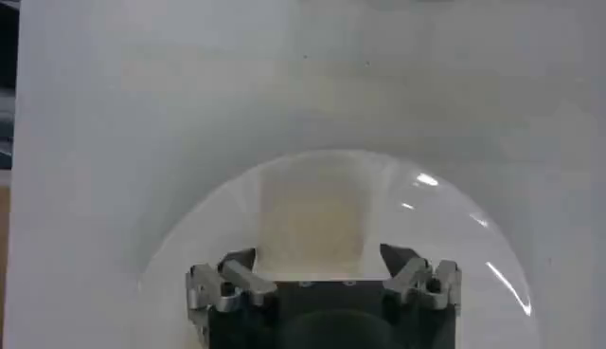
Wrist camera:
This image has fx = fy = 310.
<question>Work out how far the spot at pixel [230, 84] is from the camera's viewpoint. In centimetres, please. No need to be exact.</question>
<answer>approx. 24 centimetres</answer>
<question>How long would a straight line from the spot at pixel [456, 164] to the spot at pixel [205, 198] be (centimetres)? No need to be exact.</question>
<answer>approx. 20 centimetres</answer>
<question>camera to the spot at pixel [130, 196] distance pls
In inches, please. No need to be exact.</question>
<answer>approx. 9 inches</answer>
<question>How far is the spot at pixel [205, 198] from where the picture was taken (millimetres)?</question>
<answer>approx. 228 millimetres</answer>
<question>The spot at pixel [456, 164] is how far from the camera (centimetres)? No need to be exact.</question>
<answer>approx. 25 centimetres</answer>
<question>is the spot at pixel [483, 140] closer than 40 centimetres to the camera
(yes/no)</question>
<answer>yes</answer>
